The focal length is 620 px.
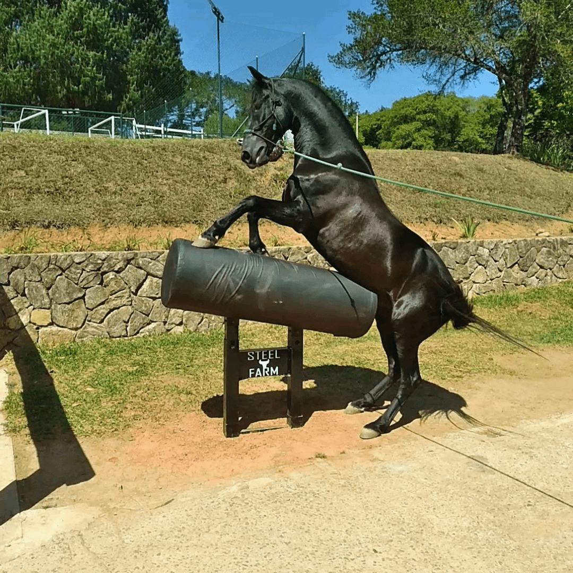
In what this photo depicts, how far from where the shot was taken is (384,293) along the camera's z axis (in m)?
5.11

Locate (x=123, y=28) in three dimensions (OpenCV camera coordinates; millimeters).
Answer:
(-8705, -13744, 33125)

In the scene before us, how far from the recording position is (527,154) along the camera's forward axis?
20.1m

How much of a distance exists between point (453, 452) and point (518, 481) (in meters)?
0.59

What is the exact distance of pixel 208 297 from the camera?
14.8 ft

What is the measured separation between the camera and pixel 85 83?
31906 mm

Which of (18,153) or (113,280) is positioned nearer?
(113,280)

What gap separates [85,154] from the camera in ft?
37.2

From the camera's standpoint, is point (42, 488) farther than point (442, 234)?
No

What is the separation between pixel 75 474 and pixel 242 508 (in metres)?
1.26

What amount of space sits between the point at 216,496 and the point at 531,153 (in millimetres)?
19003

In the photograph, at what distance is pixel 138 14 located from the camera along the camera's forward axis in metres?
35.6

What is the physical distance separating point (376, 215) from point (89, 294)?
4108 millimetres

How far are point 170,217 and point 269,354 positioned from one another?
5.41 m

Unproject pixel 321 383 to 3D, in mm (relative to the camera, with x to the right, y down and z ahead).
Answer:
(365, 1017, 6523)

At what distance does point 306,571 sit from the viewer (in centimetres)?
303

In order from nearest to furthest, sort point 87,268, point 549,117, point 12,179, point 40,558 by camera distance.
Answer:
point 40,558 < point 87,268 < point 12,179 < point 549,117

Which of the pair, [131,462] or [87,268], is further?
[87,268]

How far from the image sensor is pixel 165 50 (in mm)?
35250

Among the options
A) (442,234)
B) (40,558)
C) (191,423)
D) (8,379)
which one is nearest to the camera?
(40,558)

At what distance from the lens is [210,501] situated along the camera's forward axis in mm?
3752

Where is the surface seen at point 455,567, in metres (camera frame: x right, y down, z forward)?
(0.84, 1.40, 3.09)

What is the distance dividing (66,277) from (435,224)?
291 inches
